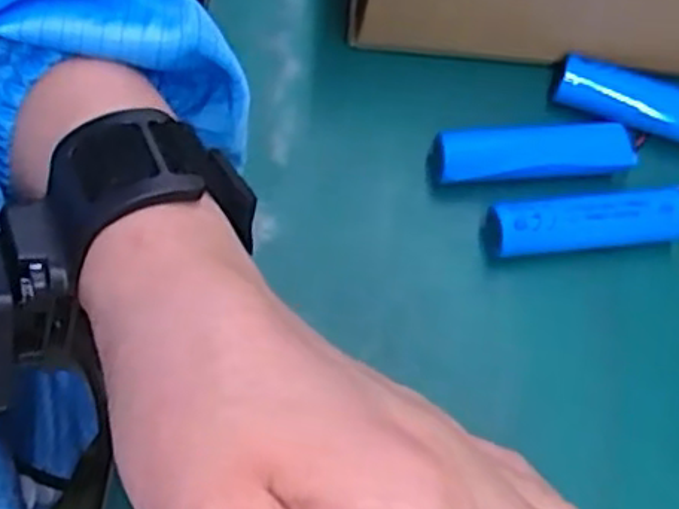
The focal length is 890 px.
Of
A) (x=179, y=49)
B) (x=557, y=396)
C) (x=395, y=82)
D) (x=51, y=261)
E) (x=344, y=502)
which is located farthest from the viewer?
(x=395, y=82)

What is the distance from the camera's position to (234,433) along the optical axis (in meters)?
0.177

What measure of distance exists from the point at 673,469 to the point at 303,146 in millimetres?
165

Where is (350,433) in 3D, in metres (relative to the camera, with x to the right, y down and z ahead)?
(0.002, 0.035, 0.178)

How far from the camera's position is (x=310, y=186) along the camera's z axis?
0.323 meters

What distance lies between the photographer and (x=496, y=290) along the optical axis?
32.1 cm

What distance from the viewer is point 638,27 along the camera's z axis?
1.074 ft

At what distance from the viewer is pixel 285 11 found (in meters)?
0.348

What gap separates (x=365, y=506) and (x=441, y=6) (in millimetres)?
206

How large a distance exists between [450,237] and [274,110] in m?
0.079

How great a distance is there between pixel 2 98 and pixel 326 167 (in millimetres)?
121

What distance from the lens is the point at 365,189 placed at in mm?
327

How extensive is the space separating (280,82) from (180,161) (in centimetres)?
12.2

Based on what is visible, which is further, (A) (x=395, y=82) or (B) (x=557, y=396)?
(A) (x=395, y=82)

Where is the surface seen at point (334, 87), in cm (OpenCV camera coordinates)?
(-0.2, -6.4, 34.0)

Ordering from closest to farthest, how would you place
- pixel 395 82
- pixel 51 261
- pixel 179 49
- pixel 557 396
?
pixel 51 261, pixel 179 49, pixel 557 396, pixel 395 82

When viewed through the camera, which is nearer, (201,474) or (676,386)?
(201,474)

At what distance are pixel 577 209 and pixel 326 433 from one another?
0.166 meters

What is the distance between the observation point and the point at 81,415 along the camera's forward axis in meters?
0.458

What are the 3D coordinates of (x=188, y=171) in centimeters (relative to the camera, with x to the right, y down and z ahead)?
(-3.8, -2.1, 21.9)

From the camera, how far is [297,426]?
17.7cm

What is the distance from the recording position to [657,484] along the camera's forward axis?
0.988 feet

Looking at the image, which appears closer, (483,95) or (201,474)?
(201,474)
